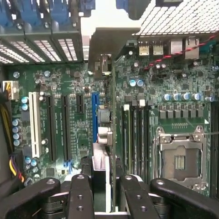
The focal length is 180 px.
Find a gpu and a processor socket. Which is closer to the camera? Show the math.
Gpu: pixel (103, 133), depth ≈ 12.7 cm
Processor socket: pixel (180, 159), depth ≈ 24.9 cm
Depths: 12.7 < 24.9
Closer to the camera: gpu
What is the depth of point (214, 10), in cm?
14.7
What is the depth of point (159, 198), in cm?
9.6
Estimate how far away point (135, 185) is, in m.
0.10
